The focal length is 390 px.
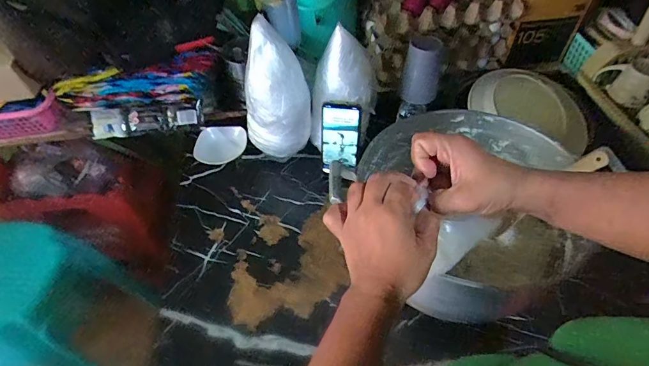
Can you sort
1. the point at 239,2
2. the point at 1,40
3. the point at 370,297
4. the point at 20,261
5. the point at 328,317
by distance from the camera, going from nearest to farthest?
1. the point at 370,297
2. the point at 328,317
3. the point at 239,2
4. the point at 1,40
5. the point at 20,261

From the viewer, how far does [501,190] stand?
337mm

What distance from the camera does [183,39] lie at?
2.494 ft

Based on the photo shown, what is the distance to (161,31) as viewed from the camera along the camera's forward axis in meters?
0.753

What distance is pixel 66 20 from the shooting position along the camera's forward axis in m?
0.750

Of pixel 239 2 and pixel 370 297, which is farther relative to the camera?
pixel 239 2

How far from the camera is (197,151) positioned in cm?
85.7

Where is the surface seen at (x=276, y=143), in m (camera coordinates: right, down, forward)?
(-0.099, -0.080, 0.788)

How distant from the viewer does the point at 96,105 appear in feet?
2.784

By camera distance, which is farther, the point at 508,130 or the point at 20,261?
the point at 20,261

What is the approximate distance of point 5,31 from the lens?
0.754m

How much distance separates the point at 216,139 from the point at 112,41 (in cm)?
27.5

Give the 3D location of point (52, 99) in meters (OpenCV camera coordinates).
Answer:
(-0.594, -0.182, 0.843)

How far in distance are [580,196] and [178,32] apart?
2.376 ft

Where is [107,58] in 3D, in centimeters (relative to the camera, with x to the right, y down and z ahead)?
(-44.7, -25.6, 79.5)

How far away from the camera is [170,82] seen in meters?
0.817

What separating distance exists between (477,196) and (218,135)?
63.3cm

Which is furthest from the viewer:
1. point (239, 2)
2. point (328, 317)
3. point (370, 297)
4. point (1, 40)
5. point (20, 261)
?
point (20, 261)

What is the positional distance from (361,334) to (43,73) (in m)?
0.870

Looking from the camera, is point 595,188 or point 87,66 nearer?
point 595,188

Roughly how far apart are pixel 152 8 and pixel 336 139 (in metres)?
0.425

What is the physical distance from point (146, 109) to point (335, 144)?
43.5 centimetres

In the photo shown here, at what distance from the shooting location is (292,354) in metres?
0.588
